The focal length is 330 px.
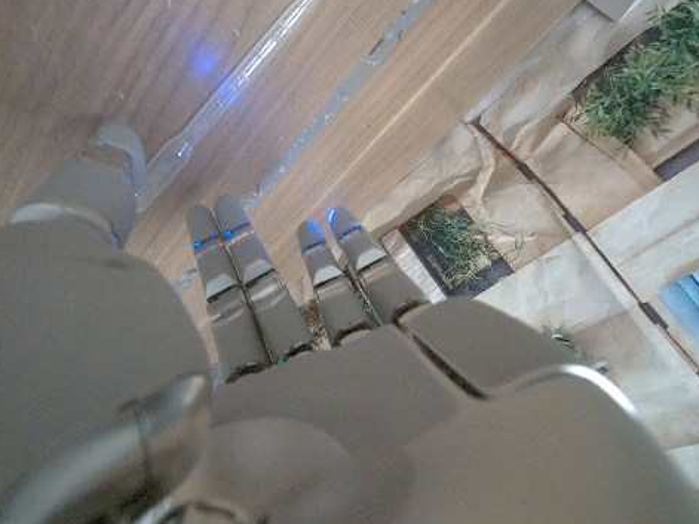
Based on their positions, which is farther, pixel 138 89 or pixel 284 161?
pixel 284 161

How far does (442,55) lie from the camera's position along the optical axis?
0.919ft

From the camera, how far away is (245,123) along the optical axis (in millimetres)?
172

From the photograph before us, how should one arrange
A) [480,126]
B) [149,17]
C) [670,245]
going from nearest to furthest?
[149,17]
[670,245]
[480,126]

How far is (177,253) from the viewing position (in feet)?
0.696

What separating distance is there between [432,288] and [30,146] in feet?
1.347

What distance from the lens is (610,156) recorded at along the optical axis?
1.307 ft

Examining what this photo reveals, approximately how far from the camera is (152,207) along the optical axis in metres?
0.164

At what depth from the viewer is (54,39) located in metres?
0.087

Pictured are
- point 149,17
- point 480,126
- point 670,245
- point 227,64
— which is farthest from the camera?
point 480,126

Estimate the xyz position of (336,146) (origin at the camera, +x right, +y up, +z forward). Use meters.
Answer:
(-0.012, 0.083, 0.263)

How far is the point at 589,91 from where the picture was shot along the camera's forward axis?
0.412 meters

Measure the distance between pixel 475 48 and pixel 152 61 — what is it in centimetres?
28.8

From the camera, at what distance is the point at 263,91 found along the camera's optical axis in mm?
164

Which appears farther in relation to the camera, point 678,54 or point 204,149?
point 678,54

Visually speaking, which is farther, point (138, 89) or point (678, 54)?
point (678, 54)

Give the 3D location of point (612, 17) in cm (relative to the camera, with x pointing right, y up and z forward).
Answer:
(27.3, 24.0, 41.4)

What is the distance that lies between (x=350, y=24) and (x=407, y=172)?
0.981 feet

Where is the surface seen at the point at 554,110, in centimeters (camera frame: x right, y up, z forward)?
(22.4, 15.6, 42.2)

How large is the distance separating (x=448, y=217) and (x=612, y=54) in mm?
217

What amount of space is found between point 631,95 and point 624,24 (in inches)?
2.88

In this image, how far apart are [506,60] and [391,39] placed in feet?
0.819

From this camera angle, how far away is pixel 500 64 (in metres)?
0.399
